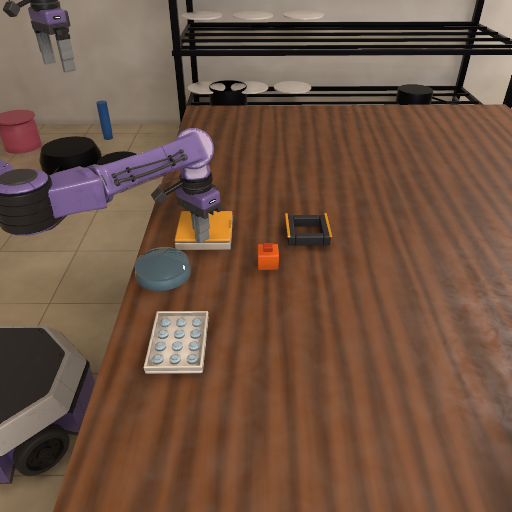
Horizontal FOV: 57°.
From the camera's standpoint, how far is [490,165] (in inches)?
57.52

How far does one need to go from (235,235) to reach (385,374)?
1.663 feet

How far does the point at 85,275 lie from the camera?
2270mm

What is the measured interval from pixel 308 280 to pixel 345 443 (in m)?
0.384

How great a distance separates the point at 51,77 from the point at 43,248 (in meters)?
1.871

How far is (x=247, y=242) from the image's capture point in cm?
112.5

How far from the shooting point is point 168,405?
0.755 meters

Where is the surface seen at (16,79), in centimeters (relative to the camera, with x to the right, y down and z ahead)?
(-186.8, -137.7, 366.1)

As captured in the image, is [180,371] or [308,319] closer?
[180,371]

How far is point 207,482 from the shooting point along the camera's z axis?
0.653m

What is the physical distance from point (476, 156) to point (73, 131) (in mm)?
3188

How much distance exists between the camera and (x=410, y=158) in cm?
150.3

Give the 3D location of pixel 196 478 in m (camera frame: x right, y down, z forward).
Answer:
(-0.083, 0.312, 0.658)

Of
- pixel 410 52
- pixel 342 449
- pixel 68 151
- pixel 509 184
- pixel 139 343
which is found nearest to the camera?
pixel 342 449

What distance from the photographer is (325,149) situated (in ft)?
5.121

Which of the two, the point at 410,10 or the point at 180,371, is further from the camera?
the point at 410,10

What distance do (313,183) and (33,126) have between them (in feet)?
9.195

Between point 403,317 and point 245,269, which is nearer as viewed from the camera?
point 403,317

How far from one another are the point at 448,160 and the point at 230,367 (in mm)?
1063

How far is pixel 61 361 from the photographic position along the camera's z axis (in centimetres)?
151.5

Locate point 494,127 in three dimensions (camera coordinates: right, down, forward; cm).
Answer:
(87.2, -47.0, 171.6)

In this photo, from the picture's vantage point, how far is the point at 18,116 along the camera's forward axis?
3375 millimetres

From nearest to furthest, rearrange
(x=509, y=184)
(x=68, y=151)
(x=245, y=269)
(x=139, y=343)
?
(x=139, y=343), (x=245, y=269), (x=509, y=184), (x=68, y=151)
